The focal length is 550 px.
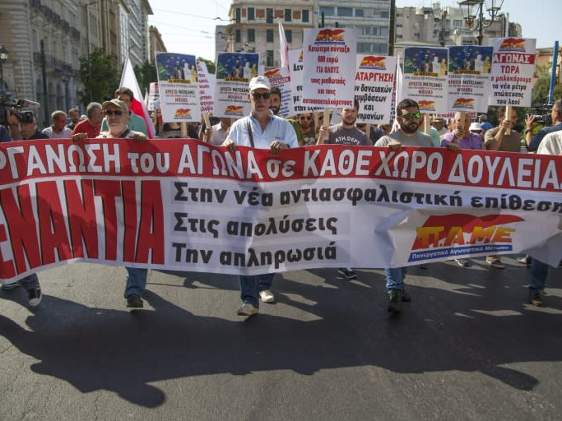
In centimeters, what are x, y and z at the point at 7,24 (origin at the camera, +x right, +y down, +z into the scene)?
(-2274, -1552, 4610)

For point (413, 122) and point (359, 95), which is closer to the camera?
point (413, 122)

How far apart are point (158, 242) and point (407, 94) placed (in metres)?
4.60

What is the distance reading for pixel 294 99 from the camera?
9.65m

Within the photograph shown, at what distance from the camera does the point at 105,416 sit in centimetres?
325

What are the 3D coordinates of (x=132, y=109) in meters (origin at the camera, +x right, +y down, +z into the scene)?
(-2.09, -1.42, 7.79)

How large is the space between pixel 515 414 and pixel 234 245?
8.60 feet

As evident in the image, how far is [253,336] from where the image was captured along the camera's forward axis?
14.7 feet

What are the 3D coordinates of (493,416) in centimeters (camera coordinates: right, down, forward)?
(125, 121, 320)

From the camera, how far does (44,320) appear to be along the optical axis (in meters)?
4.93

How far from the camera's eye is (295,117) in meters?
10.5

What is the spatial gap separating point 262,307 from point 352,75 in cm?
316

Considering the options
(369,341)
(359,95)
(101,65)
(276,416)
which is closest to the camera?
(276,416)

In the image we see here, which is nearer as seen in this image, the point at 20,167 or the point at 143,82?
the point at 20,167

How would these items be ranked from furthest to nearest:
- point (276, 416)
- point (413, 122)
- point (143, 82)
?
point (143, 82), point (413, 122), point (276, 416)

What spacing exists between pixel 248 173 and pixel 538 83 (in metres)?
51.4

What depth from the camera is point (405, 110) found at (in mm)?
5250

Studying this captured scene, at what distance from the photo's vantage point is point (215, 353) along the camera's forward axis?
4.12 m

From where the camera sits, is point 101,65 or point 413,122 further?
point 101,65

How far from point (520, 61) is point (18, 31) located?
47639mm

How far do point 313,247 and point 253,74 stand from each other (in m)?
4.94

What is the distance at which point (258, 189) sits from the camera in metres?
4.91

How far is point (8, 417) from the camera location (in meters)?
3.26
